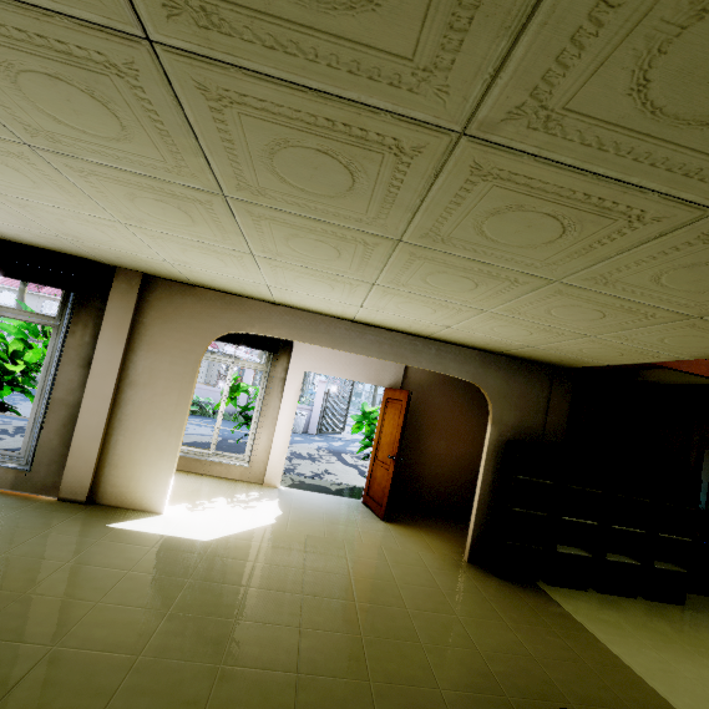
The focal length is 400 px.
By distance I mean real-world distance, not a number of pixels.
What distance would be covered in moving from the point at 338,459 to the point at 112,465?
29.0ft

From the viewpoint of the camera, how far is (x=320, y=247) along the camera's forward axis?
8.96 ft

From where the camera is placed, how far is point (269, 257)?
3.21 m

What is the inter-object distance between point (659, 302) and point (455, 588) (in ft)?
11.7

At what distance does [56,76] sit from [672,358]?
4.70 meters

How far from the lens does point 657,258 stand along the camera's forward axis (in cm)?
186

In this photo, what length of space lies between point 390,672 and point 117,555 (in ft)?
8.66

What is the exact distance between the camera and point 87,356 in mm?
4900

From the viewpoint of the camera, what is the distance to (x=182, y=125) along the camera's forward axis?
1.67 meters

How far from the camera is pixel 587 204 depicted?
1.57 metres

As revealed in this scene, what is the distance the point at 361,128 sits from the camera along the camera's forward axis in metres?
1.43

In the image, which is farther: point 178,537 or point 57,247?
point 57,247

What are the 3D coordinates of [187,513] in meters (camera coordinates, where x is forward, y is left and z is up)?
(5.01, 2.07, -2.00)

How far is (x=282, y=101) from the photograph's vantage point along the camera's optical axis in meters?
1.39

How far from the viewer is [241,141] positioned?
169 centimetres

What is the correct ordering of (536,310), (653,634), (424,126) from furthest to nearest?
(653,634) → (536,310) → (424,126)

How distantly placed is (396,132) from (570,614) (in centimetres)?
503

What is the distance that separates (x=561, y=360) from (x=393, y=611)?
137 inches

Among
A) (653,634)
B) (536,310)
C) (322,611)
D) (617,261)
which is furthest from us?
(653,634)

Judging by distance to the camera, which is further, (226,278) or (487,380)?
(487,380)

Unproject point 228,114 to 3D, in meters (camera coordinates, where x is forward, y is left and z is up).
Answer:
(1.53, 0.46, 0.89)

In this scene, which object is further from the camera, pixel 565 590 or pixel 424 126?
pixel 565 590

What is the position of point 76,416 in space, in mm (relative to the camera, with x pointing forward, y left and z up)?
(4836, 3267, -745)
